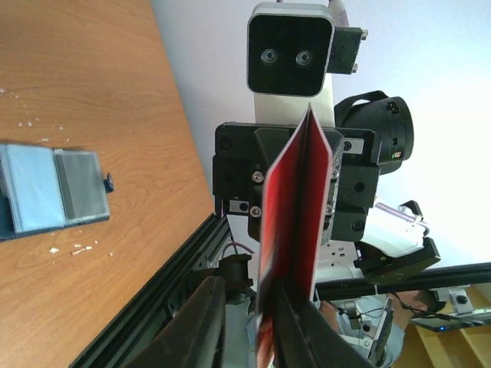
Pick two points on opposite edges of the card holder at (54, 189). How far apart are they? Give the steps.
Physical size ~ 10.2 cm
Opposite edges: (56, 149), (56, 229)
Apparent size = 229 - 149 = 80 px
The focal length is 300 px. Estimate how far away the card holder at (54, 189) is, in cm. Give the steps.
Distance from the camera = focal length * physical size / apparent size = 300 * 10.2 / 80 = 38.2 cm
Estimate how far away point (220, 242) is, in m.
0.833
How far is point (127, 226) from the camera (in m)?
0.490
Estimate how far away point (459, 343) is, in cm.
337.7
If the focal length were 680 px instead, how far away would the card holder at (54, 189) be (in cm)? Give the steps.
Distance from the camera = focal length * physical size / apparent size = 680 * 10.2 / 80 = 86.7 cm
